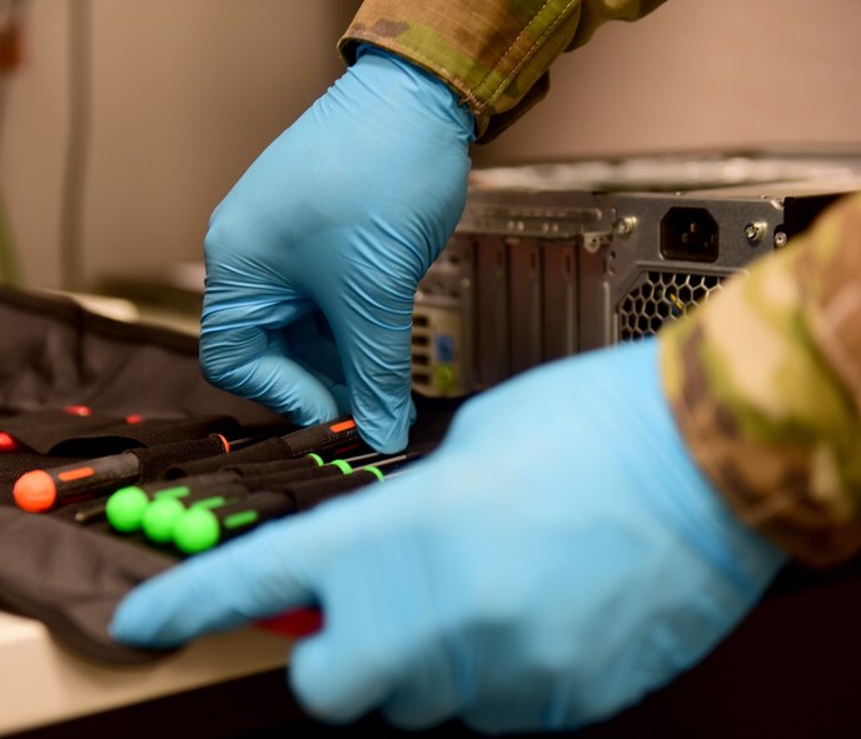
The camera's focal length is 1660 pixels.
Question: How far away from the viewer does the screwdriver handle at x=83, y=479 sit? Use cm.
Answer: 65.9 cm

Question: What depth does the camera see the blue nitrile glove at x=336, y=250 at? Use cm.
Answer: 73.5 cm

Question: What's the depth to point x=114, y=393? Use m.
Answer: 0.863 m

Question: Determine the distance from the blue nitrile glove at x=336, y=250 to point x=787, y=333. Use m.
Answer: 0.251 m

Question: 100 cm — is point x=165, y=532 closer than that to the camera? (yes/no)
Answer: yes

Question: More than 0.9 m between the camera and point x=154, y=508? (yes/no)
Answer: no

